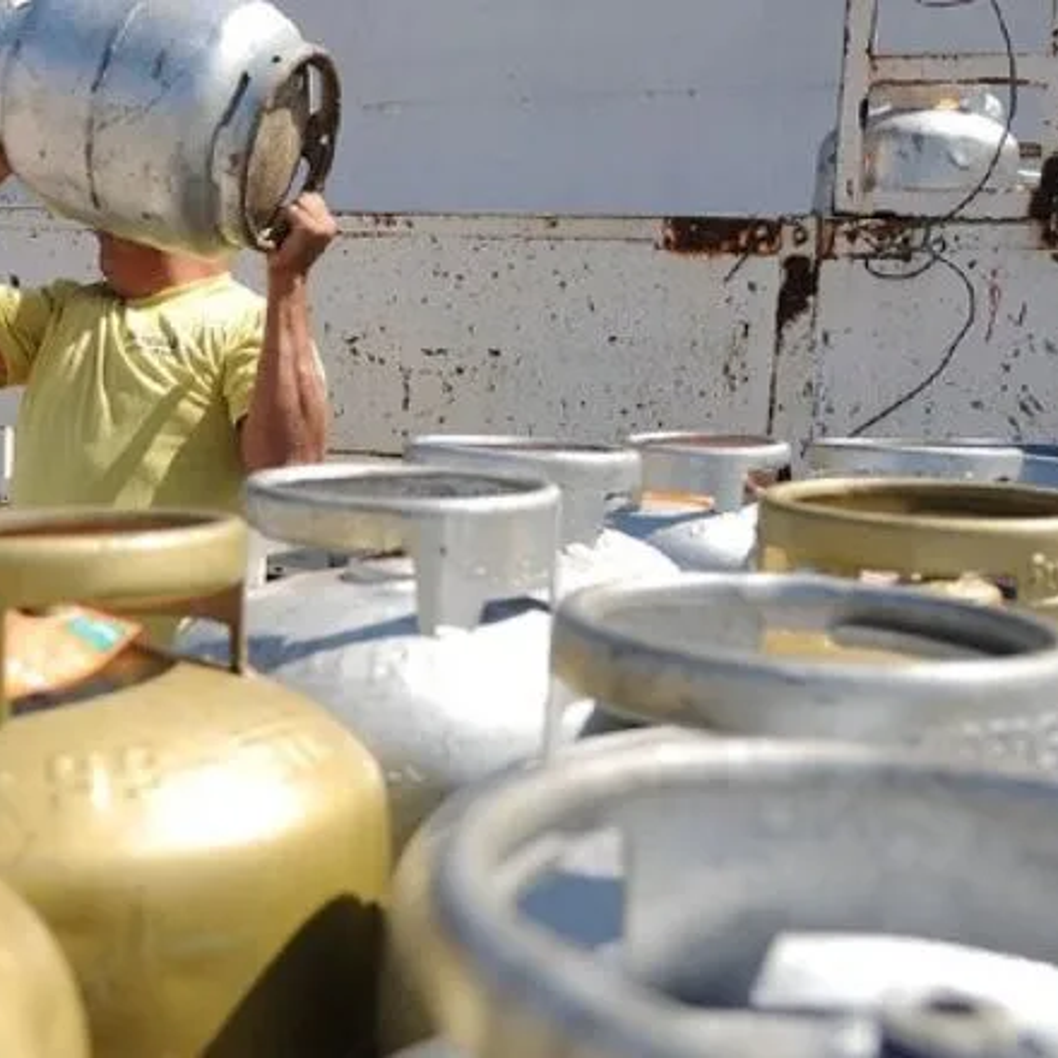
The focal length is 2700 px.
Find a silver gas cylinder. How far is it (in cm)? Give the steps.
Pixel: (407, 616)
Edge pixels: (306, 467), (508, 761)
Apparent size = sqrt((508 - 306)^2 + (761 - 467)^2) = 357 px
True size ≈ 24.3 cm
Distance = focal length * true size / apparent size = 2700 * 24.3 / 357 = 183.8 cm
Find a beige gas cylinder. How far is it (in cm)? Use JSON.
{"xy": [1037, 580], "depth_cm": 175.7}
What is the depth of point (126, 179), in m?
2.203
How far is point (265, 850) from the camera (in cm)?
158.0
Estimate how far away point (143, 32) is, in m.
2.187
